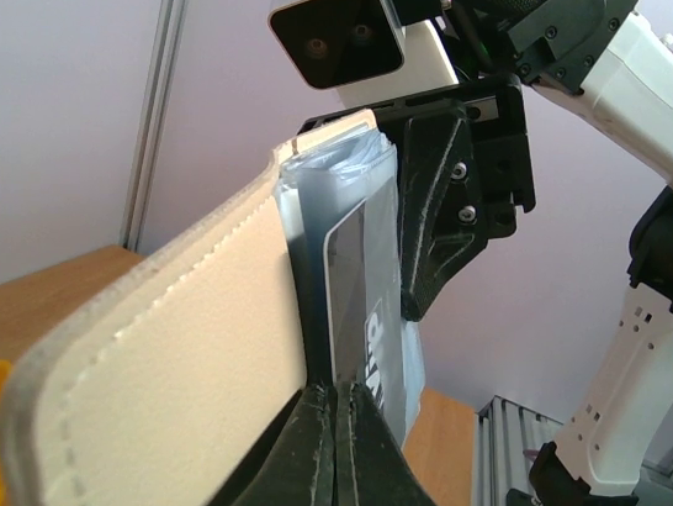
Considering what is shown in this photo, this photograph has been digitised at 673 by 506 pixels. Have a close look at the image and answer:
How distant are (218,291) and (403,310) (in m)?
0.089

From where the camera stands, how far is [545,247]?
0.738 metres

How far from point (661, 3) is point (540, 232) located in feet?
1.104

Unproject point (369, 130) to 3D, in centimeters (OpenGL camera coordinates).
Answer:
(1.0, 3.9, -15.4)

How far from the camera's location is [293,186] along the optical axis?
10.4cm

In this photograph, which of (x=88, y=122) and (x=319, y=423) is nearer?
(x=319, y=423)

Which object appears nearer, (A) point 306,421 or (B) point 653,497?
(A) point 306,421

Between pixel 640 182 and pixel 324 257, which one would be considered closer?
pixel 324 257

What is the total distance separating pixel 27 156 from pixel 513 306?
75.0cm

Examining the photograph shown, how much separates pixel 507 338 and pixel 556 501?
33.8 cm

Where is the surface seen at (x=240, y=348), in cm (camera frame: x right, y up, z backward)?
(-1.7, -1.7, -8.4)

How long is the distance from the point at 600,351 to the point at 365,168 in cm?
77.8

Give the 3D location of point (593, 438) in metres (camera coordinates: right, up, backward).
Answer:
(0.236, -0.171, -0.447)

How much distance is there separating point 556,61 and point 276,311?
0.241 m

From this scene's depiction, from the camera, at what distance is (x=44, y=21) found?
0.592 m

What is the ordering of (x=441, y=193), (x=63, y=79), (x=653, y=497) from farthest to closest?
(x=653, y=497) > (x=63, y=79) > (x=441, y=193)

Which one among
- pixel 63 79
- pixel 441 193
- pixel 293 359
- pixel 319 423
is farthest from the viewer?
pixel 63 79

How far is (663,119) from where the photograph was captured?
303mm

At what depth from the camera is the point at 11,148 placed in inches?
24.43

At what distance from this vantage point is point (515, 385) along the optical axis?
2.669 ft

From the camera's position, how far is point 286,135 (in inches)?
31.47

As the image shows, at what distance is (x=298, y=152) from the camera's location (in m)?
0.117

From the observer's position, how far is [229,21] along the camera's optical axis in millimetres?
770
